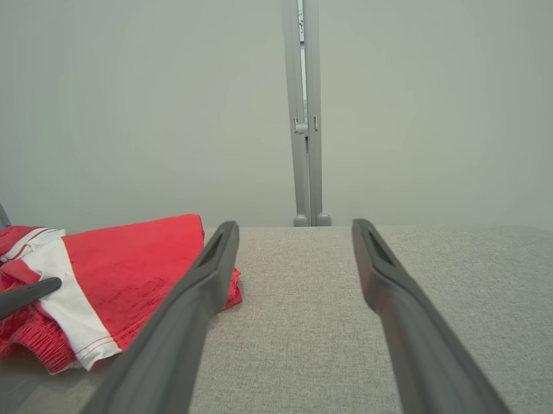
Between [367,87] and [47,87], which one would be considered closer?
[367,87]

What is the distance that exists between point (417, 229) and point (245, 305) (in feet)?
0.989

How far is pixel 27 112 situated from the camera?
77.8cm

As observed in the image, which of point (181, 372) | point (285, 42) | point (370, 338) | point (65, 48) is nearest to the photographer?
point (181, 372)

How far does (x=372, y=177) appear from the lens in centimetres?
75.2

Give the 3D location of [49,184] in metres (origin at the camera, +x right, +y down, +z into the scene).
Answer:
(-0.698, -0.068, 0.869)

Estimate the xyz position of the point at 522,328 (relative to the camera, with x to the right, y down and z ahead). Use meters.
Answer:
(0.231, 0.114, 0.251)

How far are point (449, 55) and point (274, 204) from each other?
555 mm

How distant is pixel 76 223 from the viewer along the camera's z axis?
92.0cm

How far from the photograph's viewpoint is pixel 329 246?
40.5cm

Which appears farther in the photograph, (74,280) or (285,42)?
(285,42)

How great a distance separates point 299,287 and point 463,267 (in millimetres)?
206

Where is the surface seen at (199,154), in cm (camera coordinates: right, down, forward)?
(-20.9, -14.3, 77.4)

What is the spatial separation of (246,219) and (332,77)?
1.470 ft

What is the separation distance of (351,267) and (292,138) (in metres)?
0.457

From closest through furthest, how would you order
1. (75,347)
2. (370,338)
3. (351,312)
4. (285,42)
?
(75,347)
(370,338)
(351,312)
(285,42)

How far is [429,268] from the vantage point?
0.340 m

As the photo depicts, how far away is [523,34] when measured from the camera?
576 millimetres

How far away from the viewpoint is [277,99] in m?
0.691

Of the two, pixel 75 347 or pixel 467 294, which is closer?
pixel 75 347

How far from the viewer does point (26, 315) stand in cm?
24.1

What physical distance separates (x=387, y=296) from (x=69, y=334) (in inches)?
10.14

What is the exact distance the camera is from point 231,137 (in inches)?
29.36
